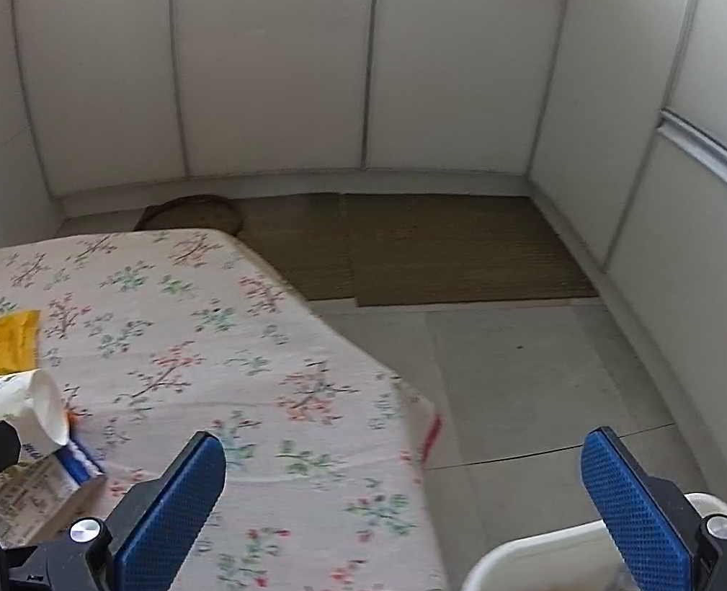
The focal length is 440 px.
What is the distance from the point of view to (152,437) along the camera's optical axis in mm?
269

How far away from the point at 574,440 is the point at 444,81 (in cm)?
73.0

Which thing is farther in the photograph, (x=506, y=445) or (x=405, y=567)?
(x=506, y=445)

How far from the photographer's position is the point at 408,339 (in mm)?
705

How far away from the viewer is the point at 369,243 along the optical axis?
0.898 metres

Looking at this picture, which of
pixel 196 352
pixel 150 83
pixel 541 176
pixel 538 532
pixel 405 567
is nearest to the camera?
pixel 405 567

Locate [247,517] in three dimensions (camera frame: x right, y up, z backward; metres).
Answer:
(-0.071, -0.130, -0.234)

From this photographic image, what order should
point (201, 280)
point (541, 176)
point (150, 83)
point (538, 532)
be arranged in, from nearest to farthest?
point (201, 280)
point (538, 532)
point (150, 83)
point (541, 176)

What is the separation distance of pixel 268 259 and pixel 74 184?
567 mm

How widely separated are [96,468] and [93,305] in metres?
0.172

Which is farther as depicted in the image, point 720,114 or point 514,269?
point 514,269

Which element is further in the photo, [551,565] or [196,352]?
[196,352]

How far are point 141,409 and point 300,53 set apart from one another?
2.457ft

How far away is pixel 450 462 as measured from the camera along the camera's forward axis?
54.2 centimetres

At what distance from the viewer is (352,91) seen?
0.850 meters

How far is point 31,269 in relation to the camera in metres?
0.389

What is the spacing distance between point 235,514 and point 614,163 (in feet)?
2.481

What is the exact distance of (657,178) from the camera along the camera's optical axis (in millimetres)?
555

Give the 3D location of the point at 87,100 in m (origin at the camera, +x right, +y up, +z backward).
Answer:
(-0.613, 0.427, -0.769)

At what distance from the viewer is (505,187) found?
3.419 feet

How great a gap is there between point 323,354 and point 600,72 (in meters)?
0.726

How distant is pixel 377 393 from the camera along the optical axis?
0.315 metres

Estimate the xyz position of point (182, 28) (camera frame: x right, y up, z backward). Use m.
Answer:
(-0.368, 0.526, -0.711)
